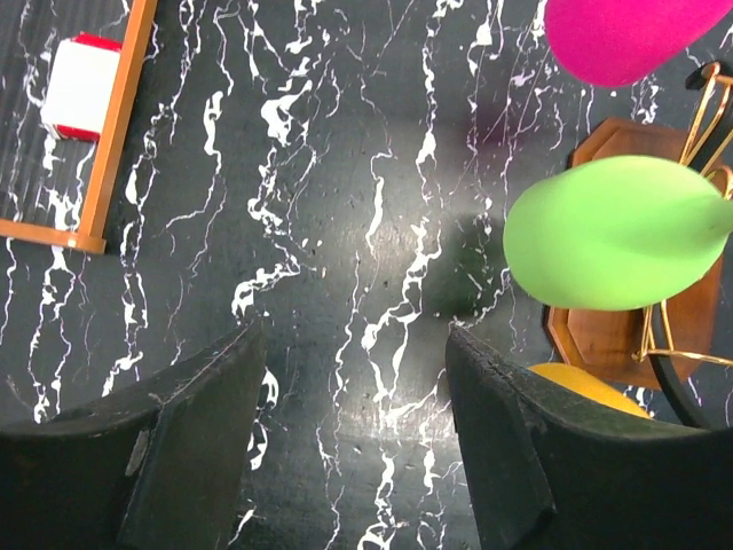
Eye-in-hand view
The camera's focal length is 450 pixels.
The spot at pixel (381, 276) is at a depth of 364 millimeters.
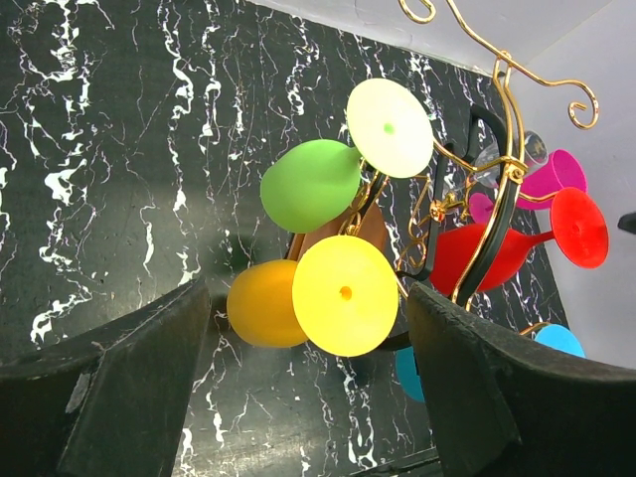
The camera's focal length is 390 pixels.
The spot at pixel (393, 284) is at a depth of 258 millimeters.
